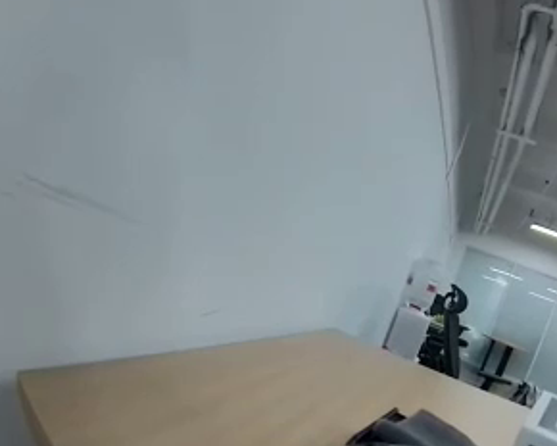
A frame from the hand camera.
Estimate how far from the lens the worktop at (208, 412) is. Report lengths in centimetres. Approximately 33.2 centimetres.
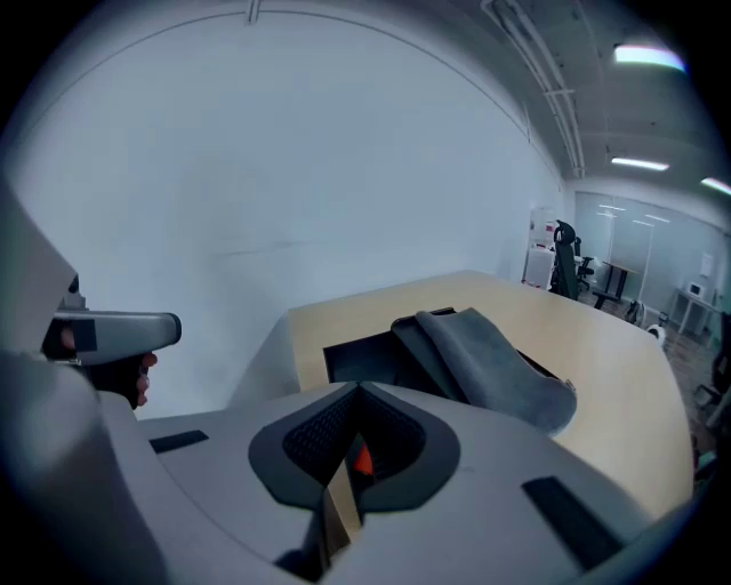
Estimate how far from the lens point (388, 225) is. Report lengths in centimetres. Approximately 64.0 centimetres.
